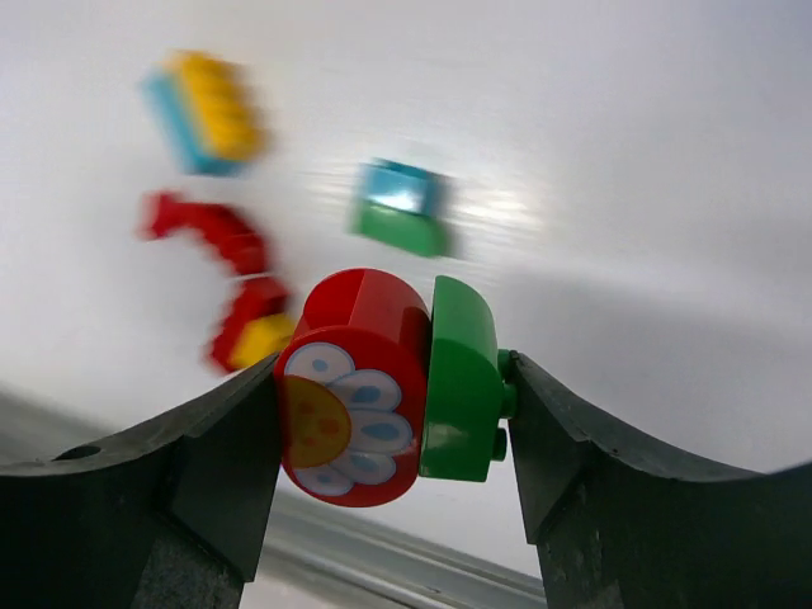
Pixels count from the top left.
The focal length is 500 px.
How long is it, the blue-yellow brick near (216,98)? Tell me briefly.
Estimated 0.069 m.
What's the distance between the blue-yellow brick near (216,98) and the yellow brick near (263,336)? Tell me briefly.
Somewhere around 0.149 m.
